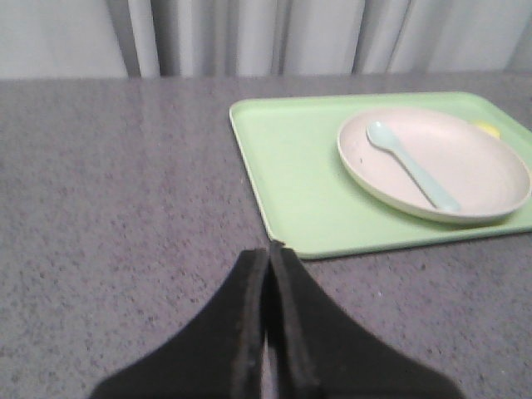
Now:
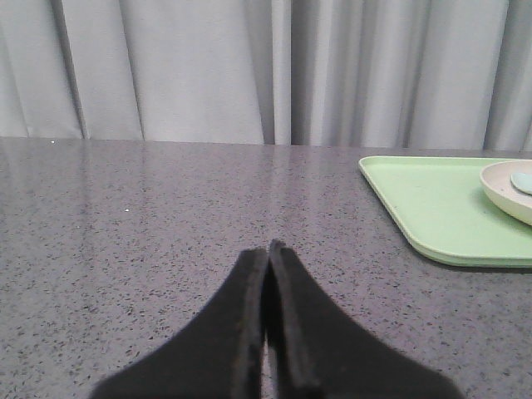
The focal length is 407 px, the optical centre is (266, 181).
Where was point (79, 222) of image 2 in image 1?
out of view
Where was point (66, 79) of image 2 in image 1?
out of view
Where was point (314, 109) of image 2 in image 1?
[181, 35]
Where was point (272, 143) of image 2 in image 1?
[136, 73]
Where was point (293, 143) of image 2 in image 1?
[161, 71]
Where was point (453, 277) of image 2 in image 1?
hidden
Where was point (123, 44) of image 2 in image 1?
out of view
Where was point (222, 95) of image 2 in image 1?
[64, 21]
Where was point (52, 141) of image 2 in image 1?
out of view
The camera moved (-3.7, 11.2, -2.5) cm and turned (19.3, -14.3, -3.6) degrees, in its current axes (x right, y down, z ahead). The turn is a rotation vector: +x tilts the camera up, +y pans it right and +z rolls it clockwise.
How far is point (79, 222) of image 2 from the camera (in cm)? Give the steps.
Same point in image 1: out of view, so can't triangulate
Depth ≈ 37.5 cm
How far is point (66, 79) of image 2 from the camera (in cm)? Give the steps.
Same point in image 1: out of view, so can't triangulate
Depth ≈ 63.1 cm
